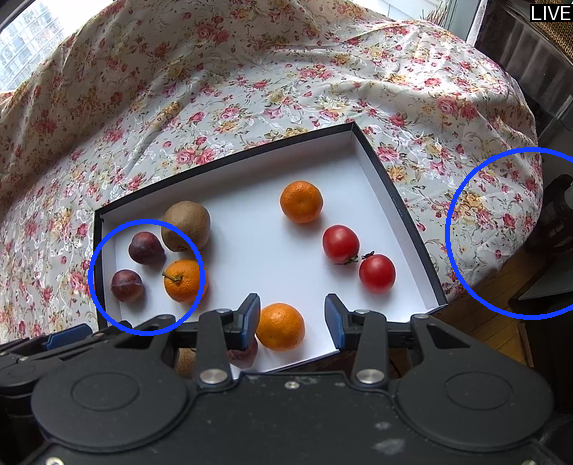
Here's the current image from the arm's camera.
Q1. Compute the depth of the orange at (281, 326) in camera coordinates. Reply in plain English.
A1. It's 19.9 cm away.

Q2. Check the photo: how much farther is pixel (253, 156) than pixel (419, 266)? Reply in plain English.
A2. Pixel (253, 156) is farther by 4.5 cm.

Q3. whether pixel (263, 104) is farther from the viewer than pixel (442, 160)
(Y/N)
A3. Y

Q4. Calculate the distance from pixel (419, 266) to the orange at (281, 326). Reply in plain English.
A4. About 13.9 cm apart.

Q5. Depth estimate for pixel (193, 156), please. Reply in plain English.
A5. I'd say 32.4 cm.

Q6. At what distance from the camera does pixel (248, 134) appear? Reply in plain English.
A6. 32.9 cm, roughly.

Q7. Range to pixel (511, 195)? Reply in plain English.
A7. 28.0 cm, roughly.

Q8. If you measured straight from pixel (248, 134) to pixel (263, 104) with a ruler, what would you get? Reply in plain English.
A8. I'd say 6.0 cm.

